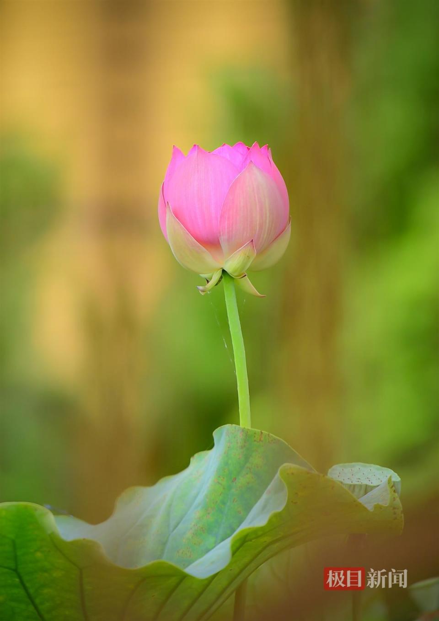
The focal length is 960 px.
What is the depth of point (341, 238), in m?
1.00
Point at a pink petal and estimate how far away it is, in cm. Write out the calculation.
Position in the image: (200, 193)
Edge pixels: (197, 240), (204, 151)
Apparent size = √((204 − 197)² + (240 − 151)²) = 89 px
Actual size ≈ 6.9 cm
Depth = focal length × actual size / apparent size = 960 × 6.9 / 89 = 74.4 cm
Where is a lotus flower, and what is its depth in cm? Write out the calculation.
Position in the image: (225, 211)
Edge pixels: (197, 145), (249, 292)
Apparent size = √((249 − 197)² + (292 − 145)²) = 156 px
Actual size ≈ 12.1 cm
Depth = focal length × actual size / apparent size = 960 × 12.1 / 156 = 74.5 cm
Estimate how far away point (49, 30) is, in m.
0.95
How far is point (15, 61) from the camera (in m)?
0.94
